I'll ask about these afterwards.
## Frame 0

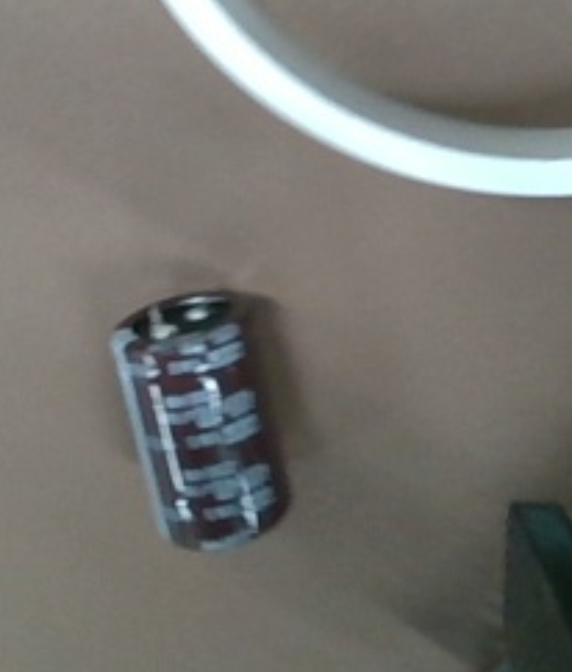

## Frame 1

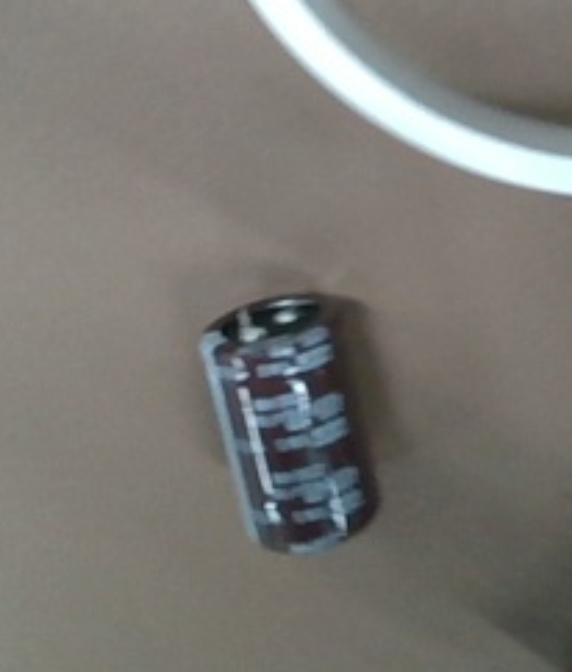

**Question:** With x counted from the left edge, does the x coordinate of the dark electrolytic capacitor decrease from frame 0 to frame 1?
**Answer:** No

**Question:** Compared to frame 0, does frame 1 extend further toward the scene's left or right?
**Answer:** Left

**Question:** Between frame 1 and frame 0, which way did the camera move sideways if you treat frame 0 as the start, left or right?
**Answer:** Left

